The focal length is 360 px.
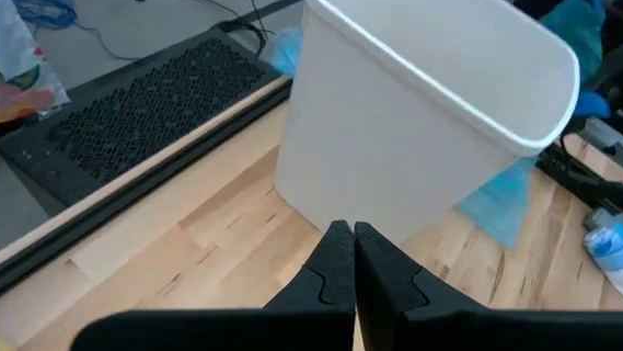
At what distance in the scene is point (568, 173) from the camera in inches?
25.61

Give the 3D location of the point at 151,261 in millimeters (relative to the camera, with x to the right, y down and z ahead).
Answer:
(-181, 98, 406)

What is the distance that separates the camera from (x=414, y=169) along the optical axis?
0.303 m

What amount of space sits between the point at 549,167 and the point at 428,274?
735 mm

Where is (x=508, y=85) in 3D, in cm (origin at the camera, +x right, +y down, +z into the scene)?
(20.3, -9.3, 35.8)

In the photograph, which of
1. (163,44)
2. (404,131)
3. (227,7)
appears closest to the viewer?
(404,131)

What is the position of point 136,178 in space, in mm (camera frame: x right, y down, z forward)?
(-213, 4, 438)

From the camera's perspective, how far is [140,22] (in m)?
1.780

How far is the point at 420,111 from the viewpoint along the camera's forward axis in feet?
0.848

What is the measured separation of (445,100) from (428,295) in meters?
0.202

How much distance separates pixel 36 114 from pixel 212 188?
1.027 m

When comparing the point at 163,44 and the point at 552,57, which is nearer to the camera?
the point at 552,57

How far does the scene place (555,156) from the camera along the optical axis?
2.230 feet

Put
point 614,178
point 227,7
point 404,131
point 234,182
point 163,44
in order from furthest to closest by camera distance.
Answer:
point 227,7 → point 163,44 → point 614,178 → point 234,182 → point 404,131

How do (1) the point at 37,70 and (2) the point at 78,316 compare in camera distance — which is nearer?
(2) the point at 78,316

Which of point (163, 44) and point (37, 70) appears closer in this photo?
point (37, 70)

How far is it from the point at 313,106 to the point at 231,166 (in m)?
0.204

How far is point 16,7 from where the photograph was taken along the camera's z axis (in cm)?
163.0

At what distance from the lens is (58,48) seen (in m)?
1.564

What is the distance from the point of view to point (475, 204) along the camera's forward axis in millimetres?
571

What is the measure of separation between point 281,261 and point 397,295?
0.394 metres

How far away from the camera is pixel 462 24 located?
359 mm

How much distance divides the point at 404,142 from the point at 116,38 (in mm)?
1813
